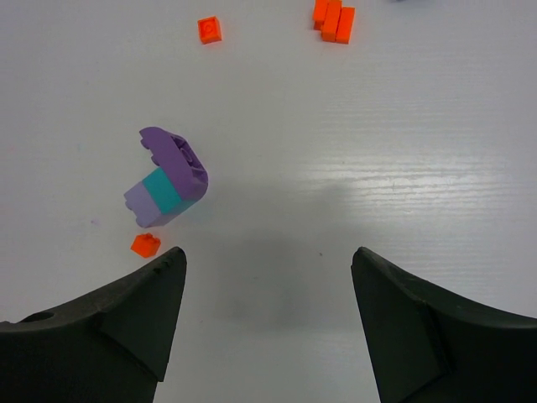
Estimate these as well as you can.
> Should the TCP slide left or right to align with the orange stud at column 146, row 245?
Left
> How much farther forward along the gripper's pointing direction is the teal brick at column 157, row 184 than the fingertips?
Around 9.4 cm
> I need the approach-axis distance from the fingertips to the orange stud at column 146, row 245.
Around 7.3 cm
> what sideways move puts the gripper in line with the teal brick at column 157, row 184?
Left 8.4 cm
